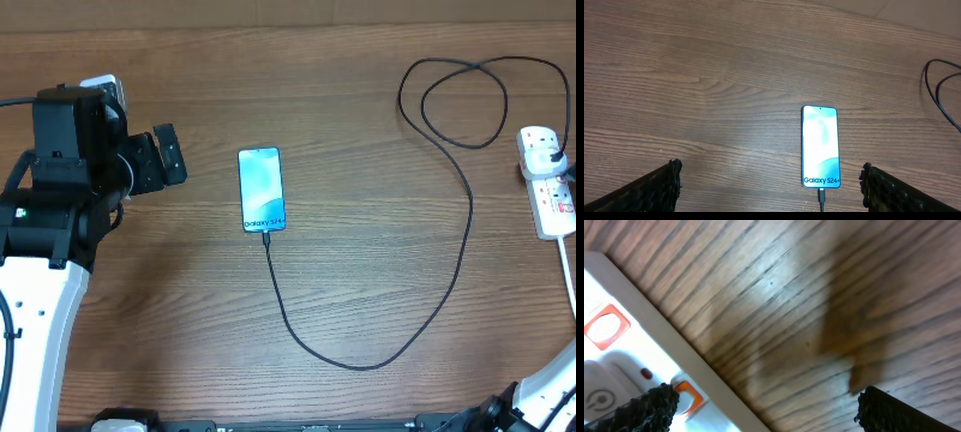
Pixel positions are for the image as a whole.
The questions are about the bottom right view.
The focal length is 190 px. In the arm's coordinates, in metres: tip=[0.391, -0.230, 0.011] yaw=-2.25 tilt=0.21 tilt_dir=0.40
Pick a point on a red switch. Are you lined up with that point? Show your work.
Red switch: at (605, 327)
Spot straight below the gripper: (776, 376)
Gap right in the image ≈ -0.084 m
Gap up in the image ≈ 0.031 m
Image right, in the arm's axes = (cos(yaw), sin(yaw)) = (cos(-2.25), sin(-2.25)) = (-0.628, -0.778)
Image up, in the arm's axes = (-sin(yaw), cos(yaw)) = (0.778, -0.628)
Move = gap right · image right + gap up · image up = -0.084 · (-0.628, -0.778) + 0.031 · (0.778, -0.628) = (0.077, 0.046) m
Target = tip + move = (0.391, -0.230) + (0.077, 0.046) = (0.468, -0.184) m
Distance to move = √(0.077² + 0.046²) = 0.090 m
Lined up (within 0.02 m)? 0.090 ≥ 0.02, so no
